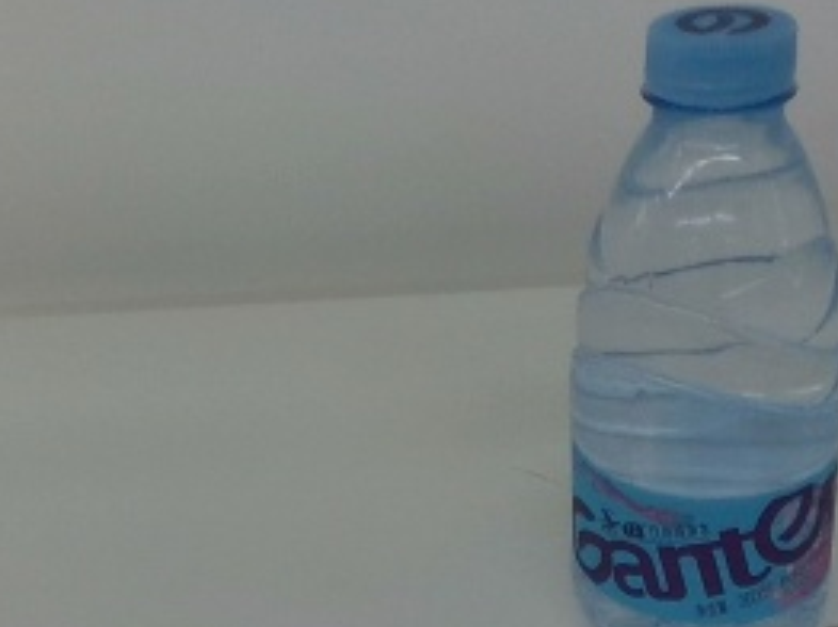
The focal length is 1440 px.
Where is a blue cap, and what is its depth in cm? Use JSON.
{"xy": [721, 49], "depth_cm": 30.5}
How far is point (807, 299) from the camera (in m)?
0.33
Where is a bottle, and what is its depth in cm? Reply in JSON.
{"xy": [708, 372], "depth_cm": 32.7}
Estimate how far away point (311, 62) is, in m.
0.62
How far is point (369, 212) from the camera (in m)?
0.65
